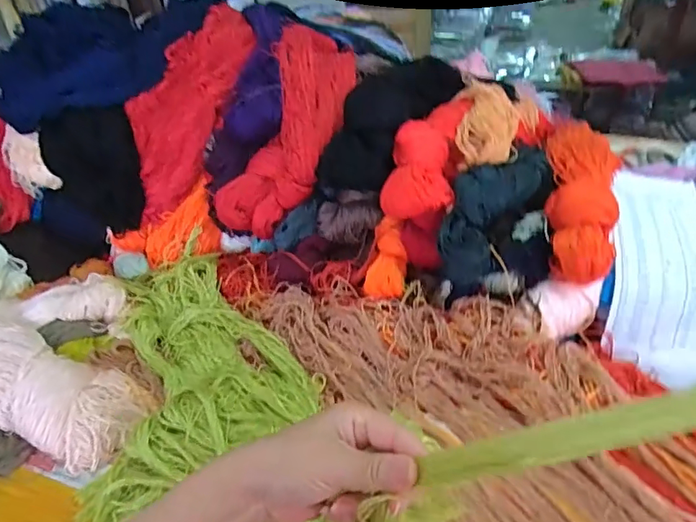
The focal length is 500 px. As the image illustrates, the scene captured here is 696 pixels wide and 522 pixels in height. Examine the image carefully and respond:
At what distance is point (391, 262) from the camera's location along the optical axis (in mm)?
594

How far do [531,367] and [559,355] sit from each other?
0.134 feet

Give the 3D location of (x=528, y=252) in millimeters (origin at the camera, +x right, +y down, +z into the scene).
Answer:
(209, -10, 577)

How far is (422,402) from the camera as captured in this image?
1.777ft

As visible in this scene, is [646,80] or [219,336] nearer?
[219,336]

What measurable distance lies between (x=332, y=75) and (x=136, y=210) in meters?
0.359

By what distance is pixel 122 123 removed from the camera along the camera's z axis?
2.303 feet

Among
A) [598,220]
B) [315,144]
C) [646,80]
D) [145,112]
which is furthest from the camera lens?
[646,80]

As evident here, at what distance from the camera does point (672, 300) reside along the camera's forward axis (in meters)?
0.579

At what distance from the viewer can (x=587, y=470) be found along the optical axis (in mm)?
474

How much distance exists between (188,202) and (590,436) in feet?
2.107

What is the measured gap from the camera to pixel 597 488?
0.464m

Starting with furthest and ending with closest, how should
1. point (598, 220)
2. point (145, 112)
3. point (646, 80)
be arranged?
point (646, 80), point (145, 112), point (598, 220)

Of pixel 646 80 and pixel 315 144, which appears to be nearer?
pixel 315 144

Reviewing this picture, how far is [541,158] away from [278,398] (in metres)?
0.443

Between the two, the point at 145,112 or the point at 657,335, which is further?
the point at 145,112

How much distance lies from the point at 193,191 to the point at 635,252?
0.598 meters

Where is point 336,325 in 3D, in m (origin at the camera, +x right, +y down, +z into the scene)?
(-0.014, 0.077, 0.594)

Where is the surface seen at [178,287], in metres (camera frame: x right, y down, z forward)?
(-0.236, 0.037, 0.690)

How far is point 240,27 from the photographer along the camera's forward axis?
0.789m

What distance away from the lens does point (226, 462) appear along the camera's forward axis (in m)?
0.324

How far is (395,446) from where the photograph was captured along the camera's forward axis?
0.313 metres

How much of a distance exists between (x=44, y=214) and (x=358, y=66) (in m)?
0.552
